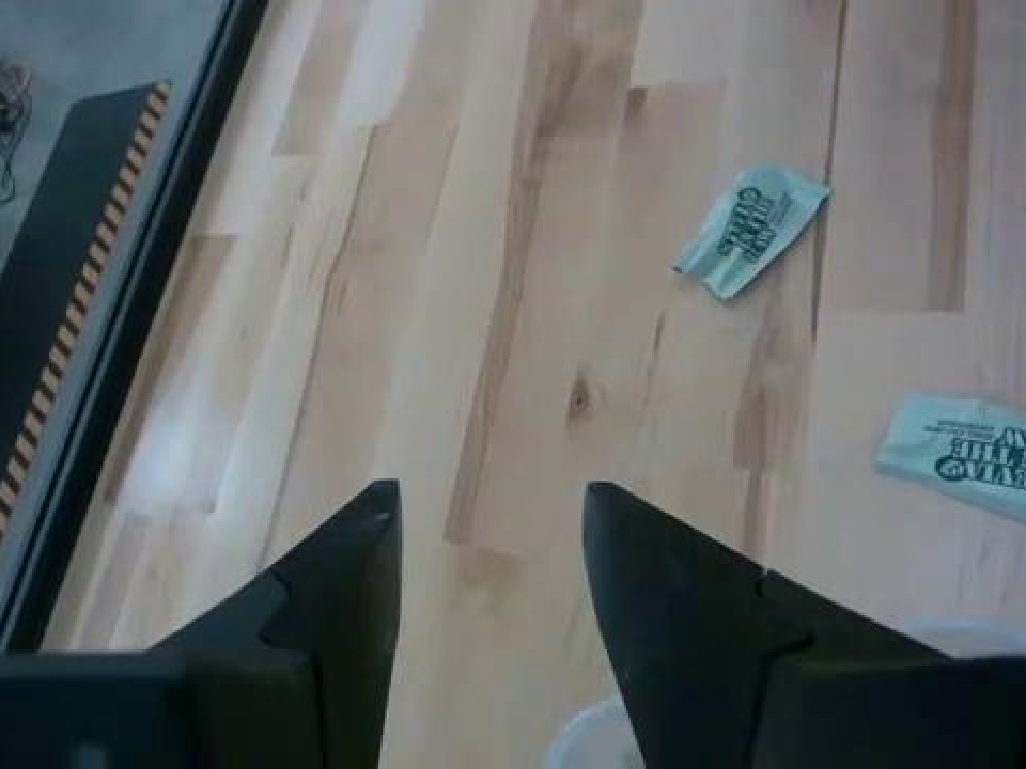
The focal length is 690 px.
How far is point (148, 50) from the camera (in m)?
2.364
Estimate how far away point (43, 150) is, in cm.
245.9
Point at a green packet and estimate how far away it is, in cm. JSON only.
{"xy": [759, 216], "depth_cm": 26.8}
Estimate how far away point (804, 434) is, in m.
0.242
